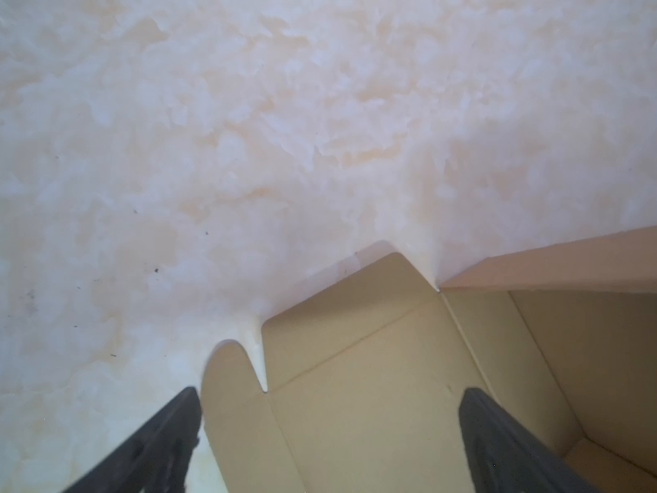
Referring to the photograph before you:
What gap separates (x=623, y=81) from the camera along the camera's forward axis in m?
0.244

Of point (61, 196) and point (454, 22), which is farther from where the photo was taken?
point (454, 22)

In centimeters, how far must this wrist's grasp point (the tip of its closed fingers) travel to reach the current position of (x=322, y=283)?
12.7

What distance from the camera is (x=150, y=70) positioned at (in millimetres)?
239

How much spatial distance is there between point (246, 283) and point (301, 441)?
0.117 metres

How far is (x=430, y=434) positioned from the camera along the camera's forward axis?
206 millimetres

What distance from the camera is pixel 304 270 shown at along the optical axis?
0.220 m

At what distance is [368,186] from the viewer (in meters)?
0.229

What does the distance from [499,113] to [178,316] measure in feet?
1.016

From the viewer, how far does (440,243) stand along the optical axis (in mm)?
224

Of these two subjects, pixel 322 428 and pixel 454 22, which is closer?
pixel 322 428

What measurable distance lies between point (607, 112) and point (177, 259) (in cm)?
38.4

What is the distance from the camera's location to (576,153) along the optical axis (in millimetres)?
235

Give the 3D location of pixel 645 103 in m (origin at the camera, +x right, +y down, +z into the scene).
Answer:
(0.279, -0.117, 0.242)

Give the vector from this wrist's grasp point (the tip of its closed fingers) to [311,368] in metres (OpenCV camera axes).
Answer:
(-0.013, 0.036, 0.117)

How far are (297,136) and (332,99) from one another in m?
0.043

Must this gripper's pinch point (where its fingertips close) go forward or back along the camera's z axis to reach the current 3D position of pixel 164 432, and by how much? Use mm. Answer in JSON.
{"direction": "back", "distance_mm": 19}

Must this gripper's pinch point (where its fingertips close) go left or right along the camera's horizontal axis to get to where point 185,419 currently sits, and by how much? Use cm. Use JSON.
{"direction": "left", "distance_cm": 4.3}

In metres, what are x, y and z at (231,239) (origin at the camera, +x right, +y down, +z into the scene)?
(-0.078, -0.005, 0.222)

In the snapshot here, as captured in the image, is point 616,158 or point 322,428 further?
point 616,158

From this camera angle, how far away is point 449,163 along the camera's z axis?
0.232m

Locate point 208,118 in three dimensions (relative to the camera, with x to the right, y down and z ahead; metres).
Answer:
(-0.102, -0.102, 0.234)

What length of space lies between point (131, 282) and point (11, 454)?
139 millimetres

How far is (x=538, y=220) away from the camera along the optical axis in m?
0.227

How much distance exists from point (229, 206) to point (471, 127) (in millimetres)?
214
